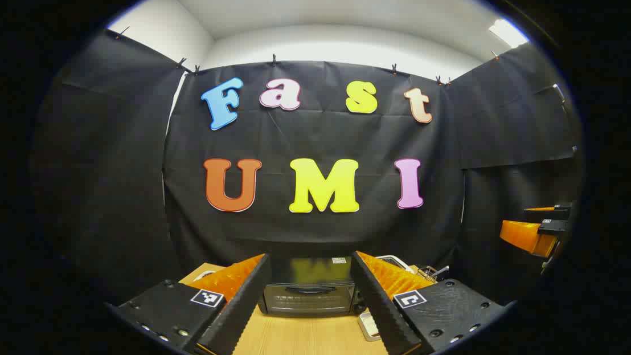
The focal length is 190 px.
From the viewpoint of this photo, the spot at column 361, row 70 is 35.6 inches away.
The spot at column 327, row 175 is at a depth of 33.7 inches.
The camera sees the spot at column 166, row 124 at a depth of 28.2 inches.
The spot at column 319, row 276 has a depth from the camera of 17.8 inches.
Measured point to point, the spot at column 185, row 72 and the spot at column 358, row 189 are 55.6 inches apart.
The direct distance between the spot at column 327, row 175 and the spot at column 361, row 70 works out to 30.3 inches.
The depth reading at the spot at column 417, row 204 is 33.3 inches.
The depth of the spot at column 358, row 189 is 33.4 inches.
